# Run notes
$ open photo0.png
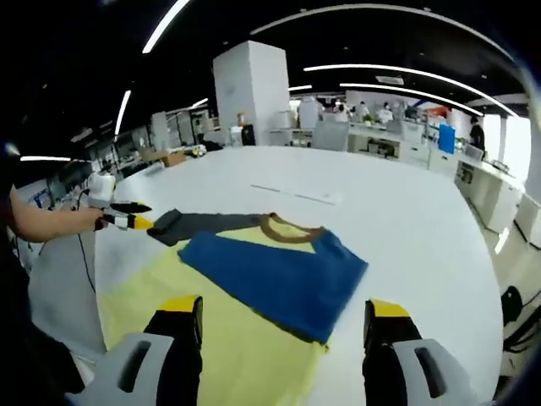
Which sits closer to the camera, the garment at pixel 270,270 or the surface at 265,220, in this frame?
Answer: the garment at pixel 270,270
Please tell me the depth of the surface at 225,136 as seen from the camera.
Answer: 60.3 in
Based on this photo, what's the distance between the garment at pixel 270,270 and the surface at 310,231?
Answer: 4.7 in
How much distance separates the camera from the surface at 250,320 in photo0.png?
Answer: 7.9 in
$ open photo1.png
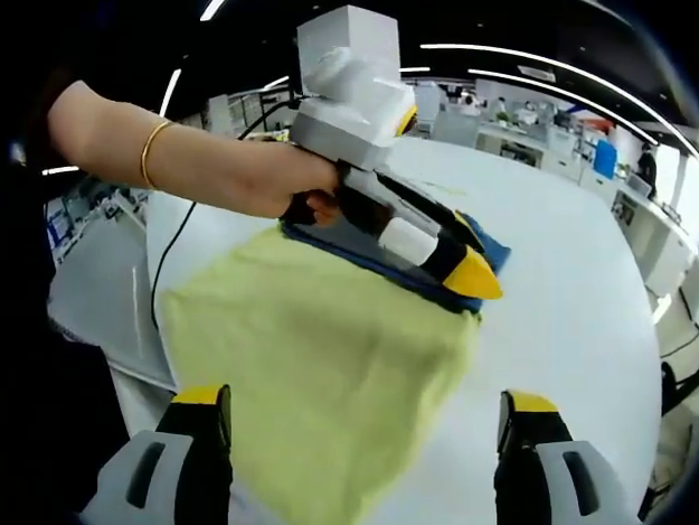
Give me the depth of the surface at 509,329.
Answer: 7.3 in
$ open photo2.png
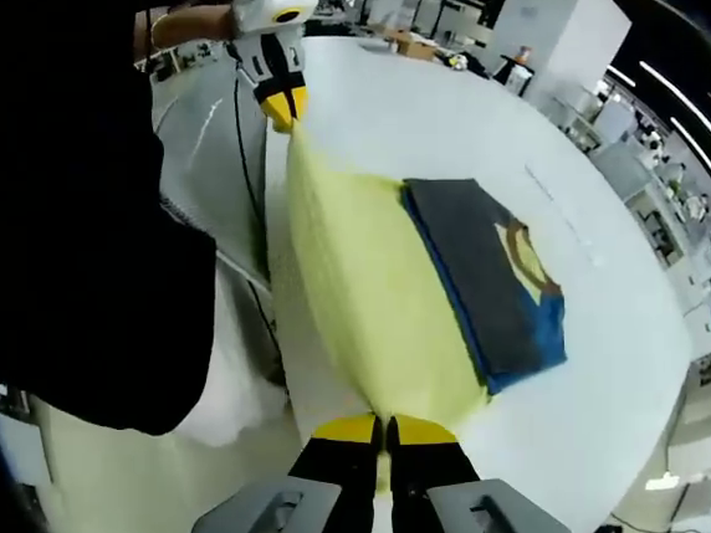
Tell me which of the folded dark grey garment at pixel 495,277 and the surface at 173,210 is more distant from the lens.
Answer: the folded dark grey garment at pixel 495,277
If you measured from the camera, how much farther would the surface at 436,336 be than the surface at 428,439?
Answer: 7.0 in
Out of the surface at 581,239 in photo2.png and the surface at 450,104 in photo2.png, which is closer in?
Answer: the surface at 581,239 in photo2.png
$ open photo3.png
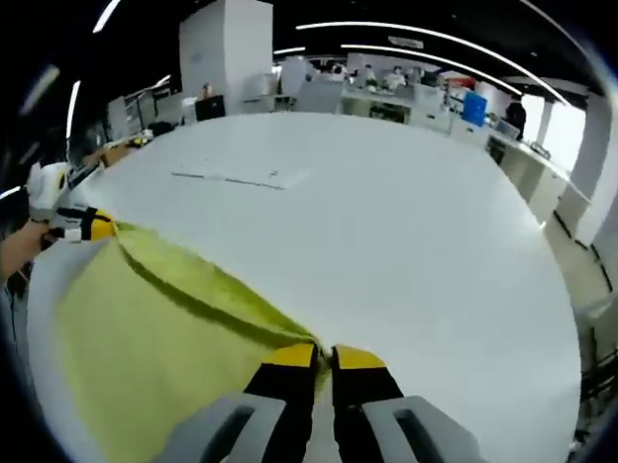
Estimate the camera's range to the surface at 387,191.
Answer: 10.6 in
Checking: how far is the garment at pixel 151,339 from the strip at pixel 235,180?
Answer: 10.2 in
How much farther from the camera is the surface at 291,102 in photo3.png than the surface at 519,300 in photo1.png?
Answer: 114.9 in
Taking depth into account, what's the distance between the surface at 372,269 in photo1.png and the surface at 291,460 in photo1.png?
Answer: 8.4 in
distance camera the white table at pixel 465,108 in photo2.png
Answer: 25.3 in
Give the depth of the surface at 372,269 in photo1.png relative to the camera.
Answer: 10.8 in
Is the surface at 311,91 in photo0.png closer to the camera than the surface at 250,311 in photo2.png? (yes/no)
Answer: no
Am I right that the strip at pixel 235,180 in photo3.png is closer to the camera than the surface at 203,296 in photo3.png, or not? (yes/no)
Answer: no
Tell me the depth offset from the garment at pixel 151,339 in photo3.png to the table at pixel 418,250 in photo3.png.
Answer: 2.8 in
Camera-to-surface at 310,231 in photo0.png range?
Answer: 13.6 in
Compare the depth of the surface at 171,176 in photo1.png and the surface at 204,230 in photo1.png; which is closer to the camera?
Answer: the surface at 171,176 in photo1.png
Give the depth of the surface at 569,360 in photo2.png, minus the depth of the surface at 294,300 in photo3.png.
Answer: 4.1 in
